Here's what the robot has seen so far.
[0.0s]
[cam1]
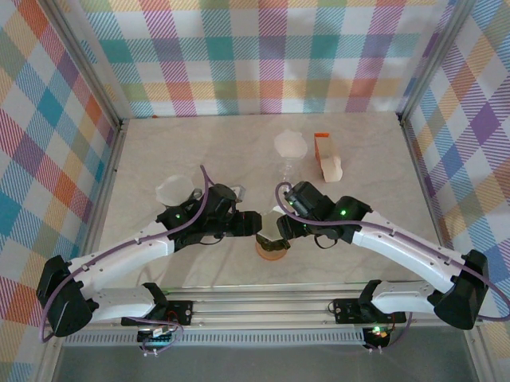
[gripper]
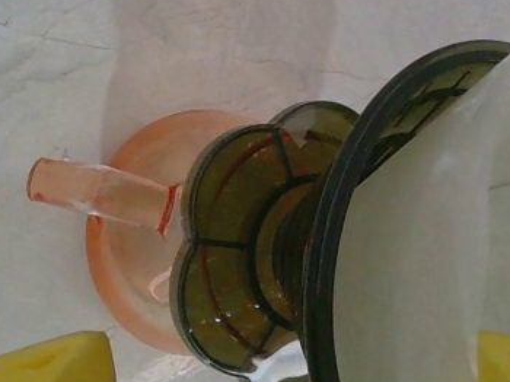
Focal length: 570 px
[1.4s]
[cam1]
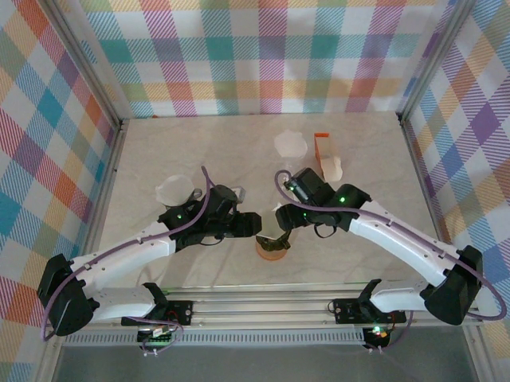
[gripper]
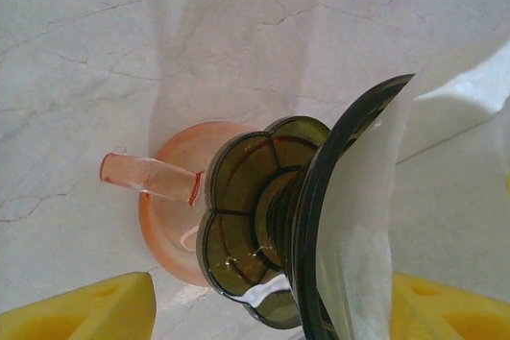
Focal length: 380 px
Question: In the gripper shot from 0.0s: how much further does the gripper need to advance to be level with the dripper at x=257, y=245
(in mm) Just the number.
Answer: 72

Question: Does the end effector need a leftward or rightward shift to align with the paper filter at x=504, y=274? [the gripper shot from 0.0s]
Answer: right

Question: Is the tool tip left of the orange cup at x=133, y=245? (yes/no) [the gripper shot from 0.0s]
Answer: no

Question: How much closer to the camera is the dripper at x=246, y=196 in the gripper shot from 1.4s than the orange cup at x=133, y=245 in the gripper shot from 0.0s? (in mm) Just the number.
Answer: 71

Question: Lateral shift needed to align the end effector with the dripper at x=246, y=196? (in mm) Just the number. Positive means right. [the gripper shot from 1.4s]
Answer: -6

